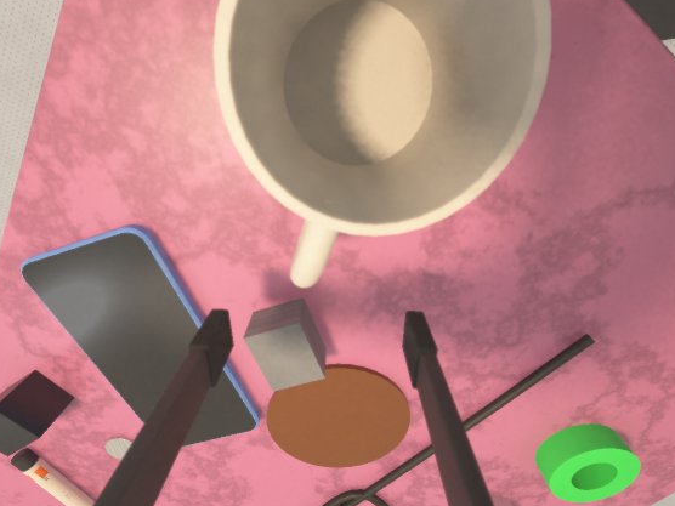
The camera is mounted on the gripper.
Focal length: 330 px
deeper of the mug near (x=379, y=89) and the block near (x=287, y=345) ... The block
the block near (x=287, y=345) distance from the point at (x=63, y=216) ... 13.4 cm
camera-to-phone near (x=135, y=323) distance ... 19.2 cm
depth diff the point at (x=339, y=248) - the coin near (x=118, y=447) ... -6.5 cm
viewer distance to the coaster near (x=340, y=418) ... 23.3 cm
